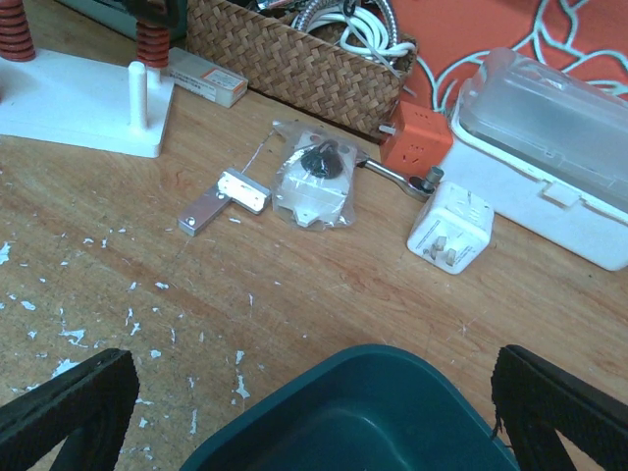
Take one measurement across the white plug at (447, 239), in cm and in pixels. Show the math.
Real size ≈ 7.4 cm
Opposite edges: (433, 264), (473, 194)
Apparent size = sqrt((473 - 433)^2 + (264 - 194)^2) = 81 px
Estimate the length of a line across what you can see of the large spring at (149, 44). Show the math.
Real size ≈ 2.8 cm
Opposite edges: (137, 44), (169, 44)
Apparent size = 169 - 137 = 32 px
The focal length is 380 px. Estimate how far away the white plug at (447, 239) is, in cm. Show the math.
Distance = focal length * real size / apparent size = 380 * 7.4 / 81 = 34.7 cm
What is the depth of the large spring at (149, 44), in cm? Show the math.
Distance = focal length * real size / apparent size = 380 * 2.8 / 32 = 33.2 cm
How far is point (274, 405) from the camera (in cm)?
16.8
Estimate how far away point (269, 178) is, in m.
0.371
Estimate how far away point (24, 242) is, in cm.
25.2
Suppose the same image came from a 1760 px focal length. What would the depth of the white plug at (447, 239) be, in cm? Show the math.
Distance = focal length * real size / apparent size = 1760 * 7.4 / 81 = 160.8 cm
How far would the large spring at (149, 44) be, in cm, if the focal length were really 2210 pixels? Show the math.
Distance = focal length * real size / apparent size = 2210 * 2.8 / 32 = 193.4 cm
